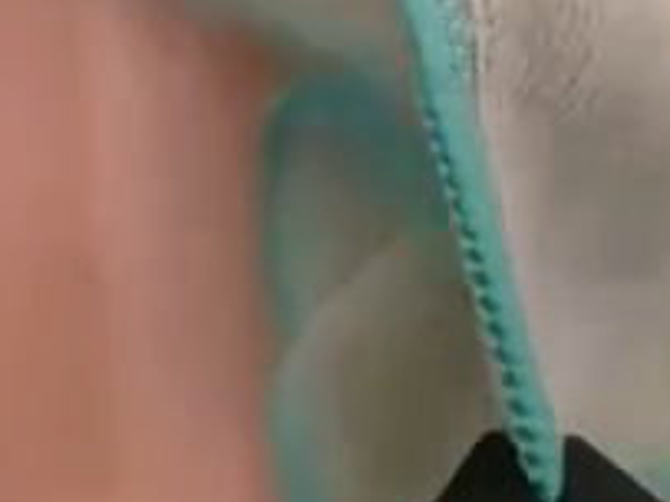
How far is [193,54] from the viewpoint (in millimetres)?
180

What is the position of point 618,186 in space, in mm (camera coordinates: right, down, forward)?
(49, -11, 182)

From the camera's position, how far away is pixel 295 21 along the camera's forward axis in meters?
0.180

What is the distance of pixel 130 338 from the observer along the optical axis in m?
0.173

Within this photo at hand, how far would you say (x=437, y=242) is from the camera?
0.584 ft

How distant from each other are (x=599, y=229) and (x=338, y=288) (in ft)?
0.150

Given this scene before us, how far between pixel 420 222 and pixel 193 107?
41 mm

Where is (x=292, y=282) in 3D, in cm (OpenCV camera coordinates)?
(-0.7, 0.5, 17.9)

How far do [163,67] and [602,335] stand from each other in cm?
8.5

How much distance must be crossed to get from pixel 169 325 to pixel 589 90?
0.078 m

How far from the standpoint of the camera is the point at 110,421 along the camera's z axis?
171mm

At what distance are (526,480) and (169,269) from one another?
0.095m

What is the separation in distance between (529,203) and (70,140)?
0.074m

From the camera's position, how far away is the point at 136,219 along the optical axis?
0.574 feet

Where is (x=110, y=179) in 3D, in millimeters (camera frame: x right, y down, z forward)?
(-35, -11, 175)

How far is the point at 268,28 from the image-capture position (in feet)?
0.595

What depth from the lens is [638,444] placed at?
18.0cm

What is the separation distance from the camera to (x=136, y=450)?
0.171 metres
